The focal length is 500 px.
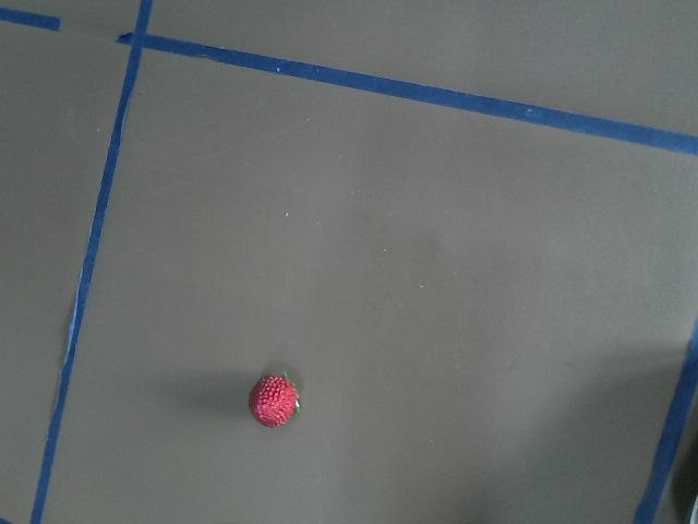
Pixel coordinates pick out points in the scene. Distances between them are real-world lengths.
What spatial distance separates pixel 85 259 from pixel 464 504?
0.317 m

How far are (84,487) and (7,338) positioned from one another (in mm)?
132

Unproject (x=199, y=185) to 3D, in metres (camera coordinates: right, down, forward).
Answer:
(-0.106, -0.053, 0.354)

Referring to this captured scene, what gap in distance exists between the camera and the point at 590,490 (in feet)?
0.968

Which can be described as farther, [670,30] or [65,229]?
[65,229]

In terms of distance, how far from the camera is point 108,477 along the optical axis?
0.378 meters

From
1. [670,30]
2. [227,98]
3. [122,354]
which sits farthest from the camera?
[122,354]

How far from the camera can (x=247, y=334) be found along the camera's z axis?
1.141ft

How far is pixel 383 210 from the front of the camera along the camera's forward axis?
322 millimetres

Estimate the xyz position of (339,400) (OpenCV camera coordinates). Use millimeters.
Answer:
(-7, 92, 332)

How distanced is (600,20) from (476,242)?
0.145 metres

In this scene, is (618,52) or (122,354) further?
(122,354)

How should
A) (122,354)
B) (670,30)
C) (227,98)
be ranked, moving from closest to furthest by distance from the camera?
(670,30)
(227,98)
(122,354)

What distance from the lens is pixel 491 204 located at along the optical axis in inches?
12.01

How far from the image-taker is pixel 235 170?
34.7 cm

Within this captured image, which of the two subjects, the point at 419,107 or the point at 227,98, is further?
the point at 227,98

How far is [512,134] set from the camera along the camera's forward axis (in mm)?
301

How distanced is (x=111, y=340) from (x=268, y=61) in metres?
0.231

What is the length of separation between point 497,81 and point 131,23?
0.263 meters

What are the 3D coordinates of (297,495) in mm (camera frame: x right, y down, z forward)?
(-36, 159, 341)

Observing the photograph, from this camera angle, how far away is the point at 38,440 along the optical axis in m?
0.394

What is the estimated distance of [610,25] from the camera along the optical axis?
0.287m

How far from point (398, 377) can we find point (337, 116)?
6.80 inches
